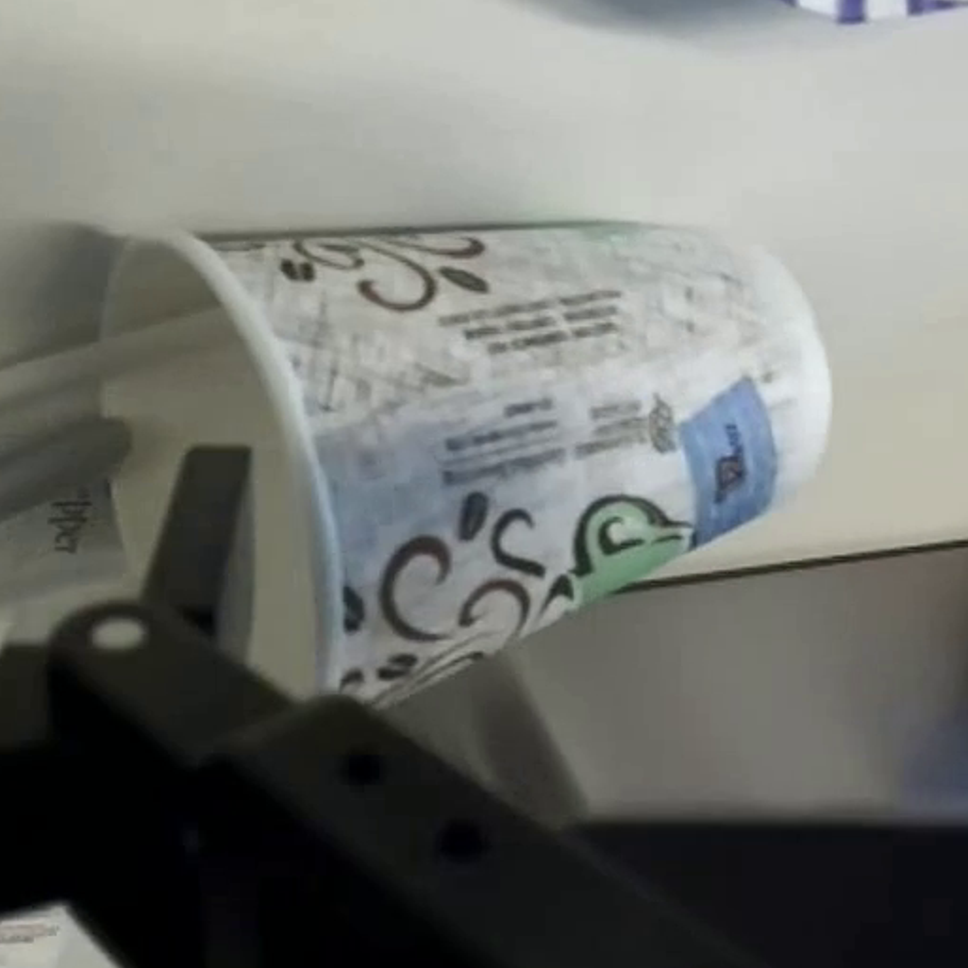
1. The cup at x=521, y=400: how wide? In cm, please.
7.2
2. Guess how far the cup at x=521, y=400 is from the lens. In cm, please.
21.5
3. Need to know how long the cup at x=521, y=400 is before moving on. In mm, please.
132
